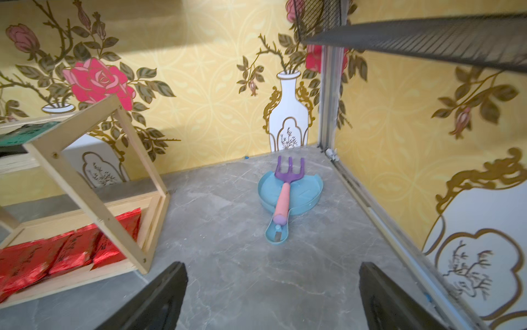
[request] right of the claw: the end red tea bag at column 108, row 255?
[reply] No
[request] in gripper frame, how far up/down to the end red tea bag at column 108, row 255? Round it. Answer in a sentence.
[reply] Move the gripper 17 cm down.
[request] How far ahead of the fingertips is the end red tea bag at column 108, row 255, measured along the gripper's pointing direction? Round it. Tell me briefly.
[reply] Estimated 15 cm.
